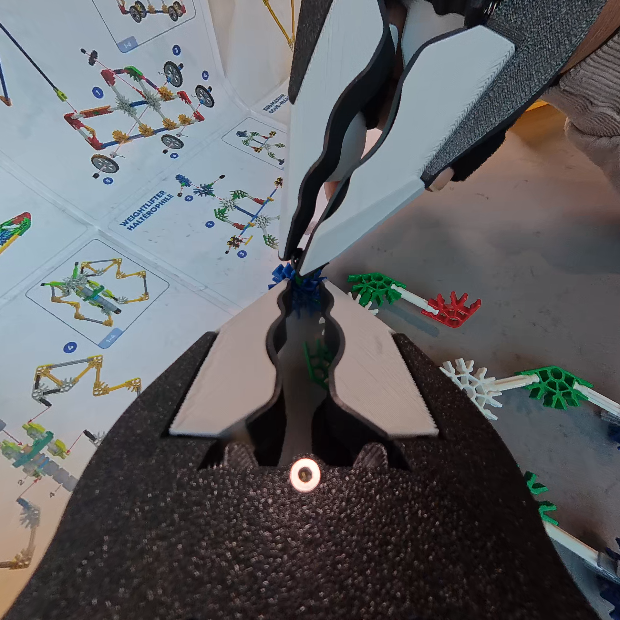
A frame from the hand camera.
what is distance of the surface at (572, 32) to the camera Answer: 0.071 m.
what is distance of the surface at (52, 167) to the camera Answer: 0.192 m.
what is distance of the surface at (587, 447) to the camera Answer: 0.154 m.
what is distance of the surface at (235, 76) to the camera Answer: 0.255 m.
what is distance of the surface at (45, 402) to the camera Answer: 0.142 m.
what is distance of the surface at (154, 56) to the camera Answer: 0.202 m.
